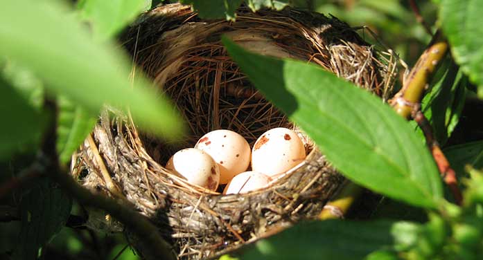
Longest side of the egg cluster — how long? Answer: 1.5 inches end to end.
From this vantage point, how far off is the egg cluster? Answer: 9.5 inches from the camera.
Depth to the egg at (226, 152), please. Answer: The depth is 9.3 inches.
